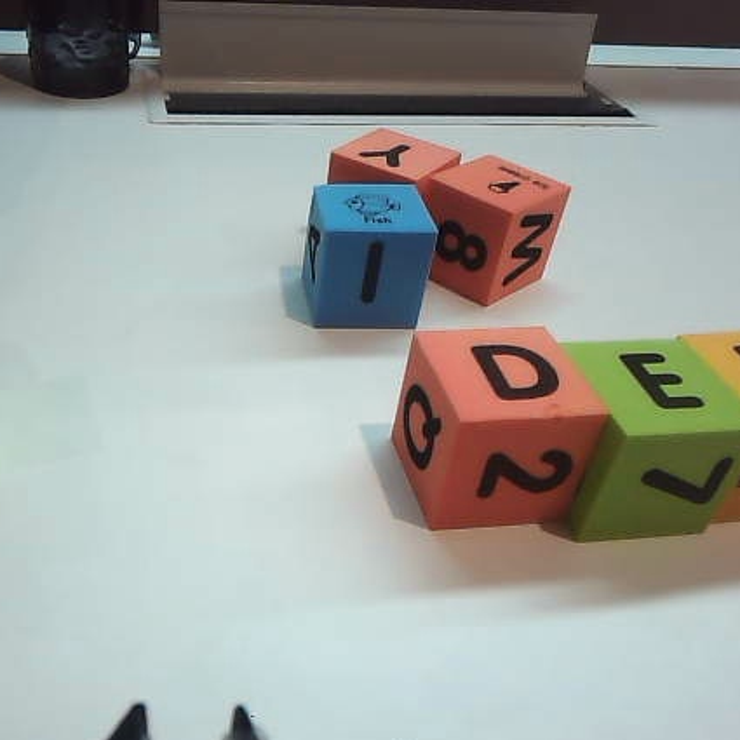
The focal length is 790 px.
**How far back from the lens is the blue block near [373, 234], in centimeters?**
around 34.4 centimetres

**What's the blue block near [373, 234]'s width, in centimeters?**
around 5.9 centimetres

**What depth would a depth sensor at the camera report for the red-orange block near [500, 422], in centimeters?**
around 24.7 centimetres

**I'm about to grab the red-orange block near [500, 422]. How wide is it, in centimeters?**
around 7.8 centimetres

